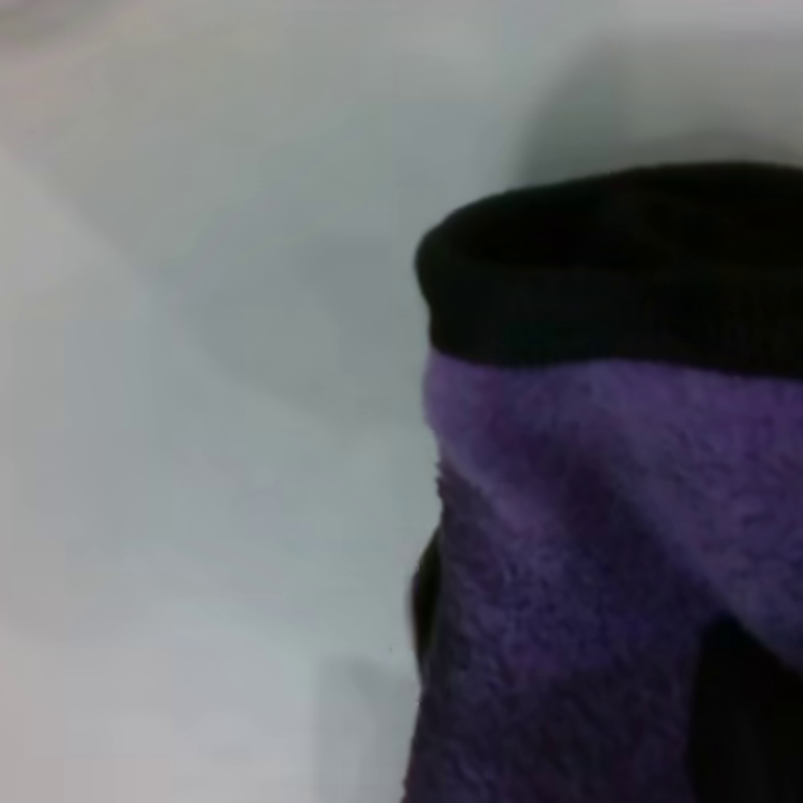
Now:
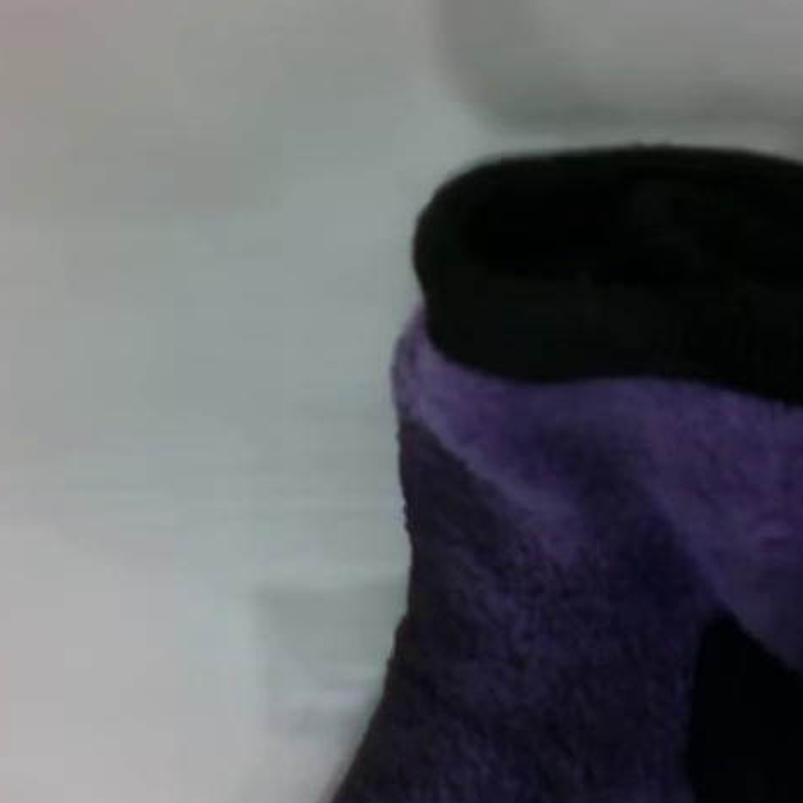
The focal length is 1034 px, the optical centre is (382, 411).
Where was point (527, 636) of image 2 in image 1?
moved
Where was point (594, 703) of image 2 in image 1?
moved
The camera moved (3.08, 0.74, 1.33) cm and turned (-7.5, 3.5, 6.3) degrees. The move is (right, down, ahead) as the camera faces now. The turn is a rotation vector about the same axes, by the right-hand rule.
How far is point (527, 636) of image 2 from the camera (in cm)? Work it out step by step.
Same point in image 1: it moved, so can't triangulate
Depth by eye ≈ 10.7 cm
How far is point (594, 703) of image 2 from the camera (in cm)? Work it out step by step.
Same point in image 1: it moved, so can't triangulate
Depth by eye ≈ 10.7 cm
